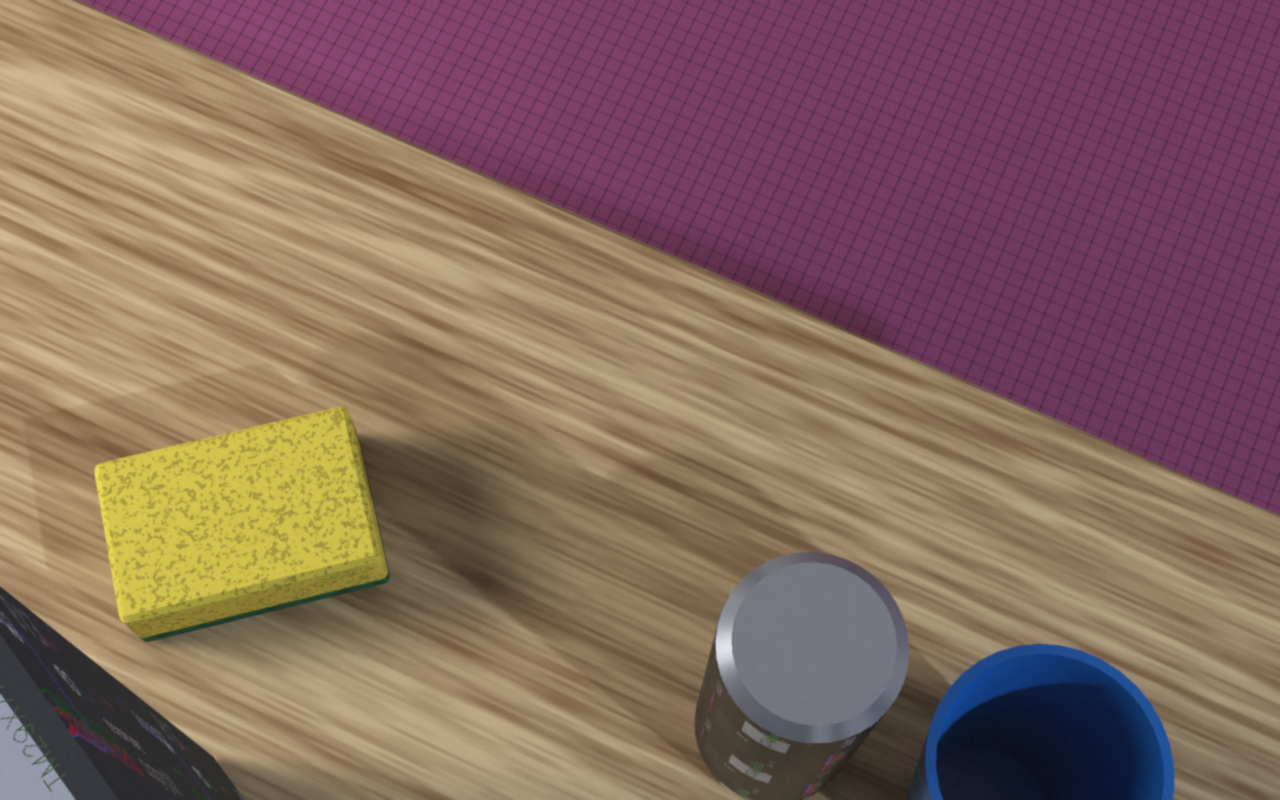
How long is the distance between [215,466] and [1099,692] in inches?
11.61

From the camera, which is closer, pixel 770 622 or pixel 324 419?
pixel 770 622

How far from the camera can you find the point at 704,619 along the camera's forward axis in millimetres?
646

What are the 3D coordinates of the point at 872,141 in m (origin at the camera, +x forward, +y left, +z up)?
(1.599, -0.199, 0.221)

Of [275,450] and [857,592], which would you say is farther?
[275,450]

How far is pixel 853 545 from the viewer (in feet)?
2.15

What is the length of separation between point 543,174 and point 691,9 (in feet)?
0.67

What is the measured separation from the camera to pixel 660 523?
657 mm

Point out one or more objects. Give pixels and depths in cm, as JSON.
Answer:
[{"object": "sponge", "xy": [240, 524], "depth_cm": 62.1}]

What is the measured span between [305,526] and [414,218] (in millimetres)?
135

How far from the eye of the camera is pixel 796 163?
1591mm

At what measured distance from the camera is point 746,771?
0.57 metres

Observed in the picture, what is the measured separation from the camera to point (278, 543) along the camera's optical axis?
619 mm

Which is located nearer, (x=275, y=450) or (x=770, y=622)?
(x=770, y=622)

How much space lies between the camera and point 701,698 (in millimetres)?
584

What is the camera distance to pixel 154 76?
71.3 centimetres

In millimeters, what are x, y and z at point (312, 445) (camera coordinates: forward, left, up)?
(631, 110, -15)

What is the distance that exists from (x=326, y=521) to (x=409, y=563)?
41mm
